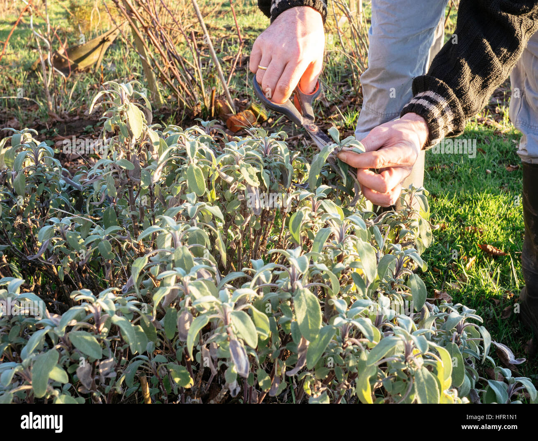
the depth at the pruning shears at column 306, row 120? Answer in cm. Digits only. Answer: 88.1
